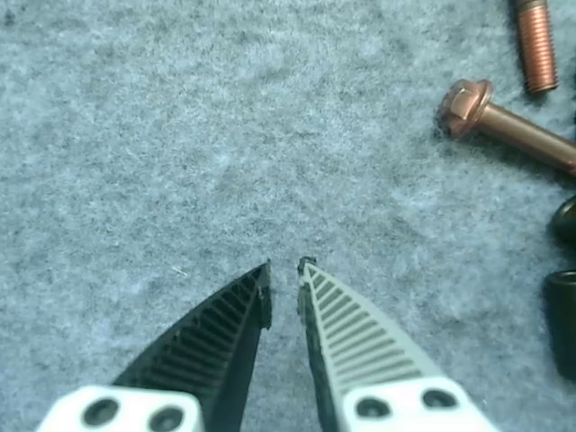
Q1. does pixel [342, 142] exceed 9.2 cm in distance from the camera
Answer yes or no.
A1. yes

Q2. From this vantage point, how far off is pixel [365, 130] (centimeters)? No need to be exact.
A2. 15 cm

Q3. Find the real distance, not the image one, between pixel [365, 130] and pixel [522, 389]. (Unit: centimeters) No need to be exact.
A3. 11 cm

Q4. How far does the camera sit from pixel [341, 31] (centimeters)? No need to be exact.
A4. 15 cm

Q5. distance from camera to pixel [439, 106] (centimeters)? No need to be exact.
A5. 15 cm

